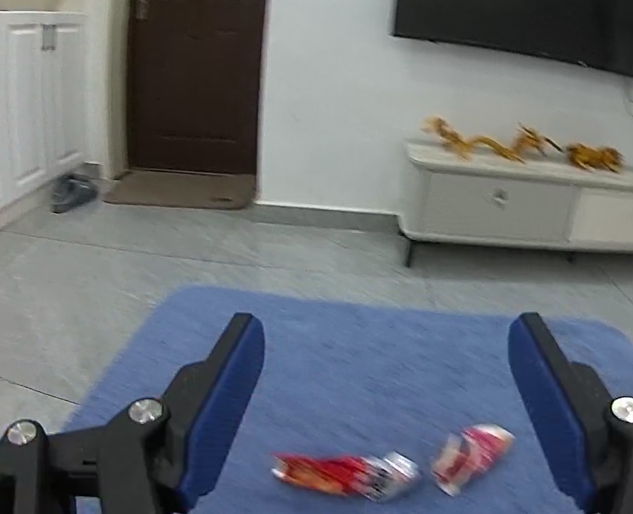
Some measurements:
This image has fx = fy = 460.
[INFO] camera range to the low cabinet at pixel (x=580, y=207): 1.49 m
[INFO] farther one between the point at (x=602, y=256) and the point at (x=56, y=178): The point at (x=56, y=178)
[INFO] the point at (x=370, y=117) z distance from camera: 1.71 m
